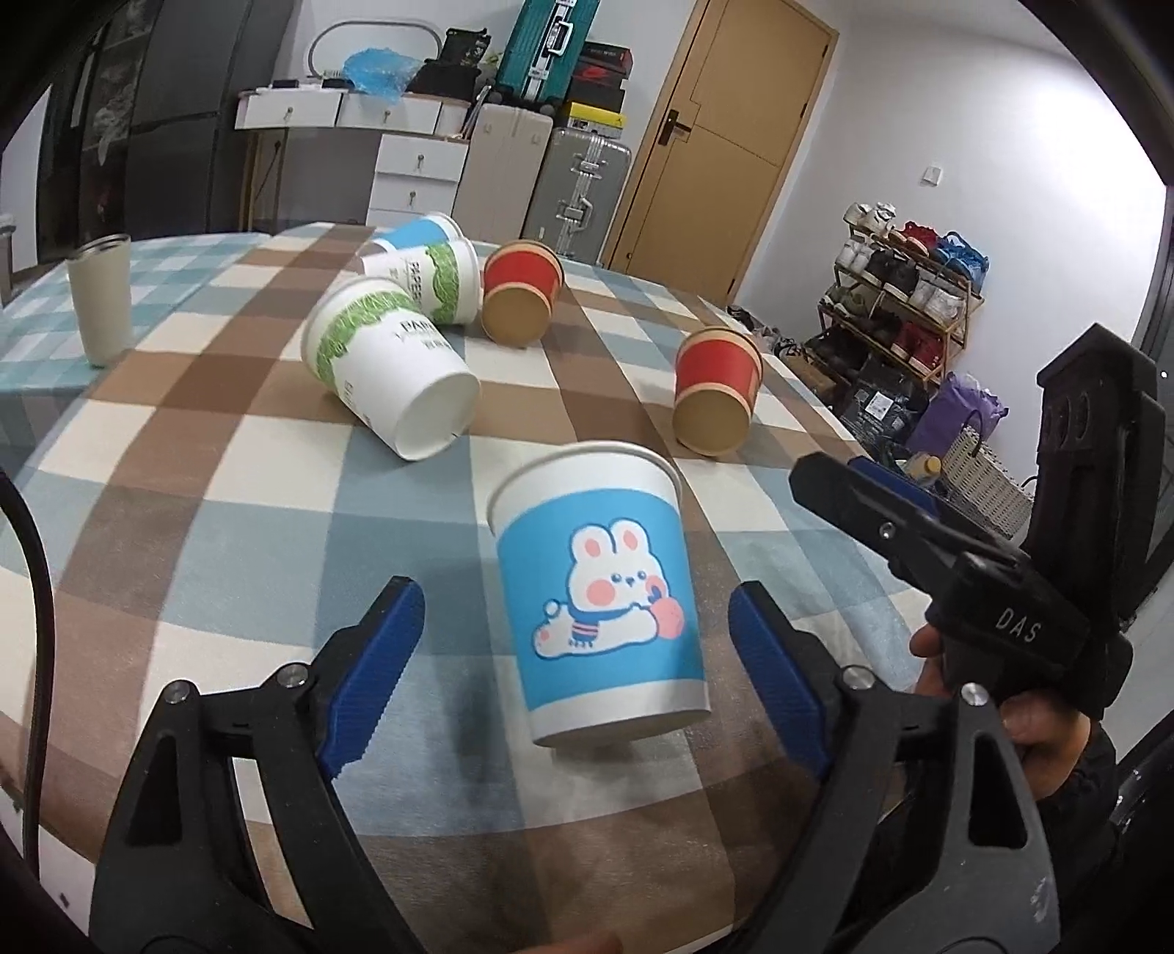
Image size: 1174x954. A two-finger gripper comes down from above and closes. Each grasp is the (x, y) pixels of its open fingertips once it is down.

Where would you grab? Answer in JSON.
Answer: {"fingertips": [[466, 608], [701, 575]]}

